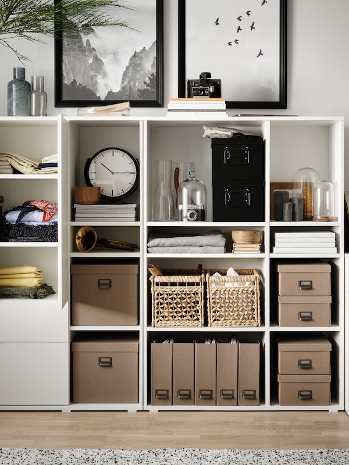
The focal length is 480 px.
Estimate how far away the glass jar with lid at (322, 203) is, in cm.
271.5
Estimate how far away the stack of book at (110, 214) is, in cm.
266.2
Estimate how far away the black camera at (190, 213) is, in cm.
268.2
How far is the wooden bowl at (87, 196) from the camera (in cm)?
267.4
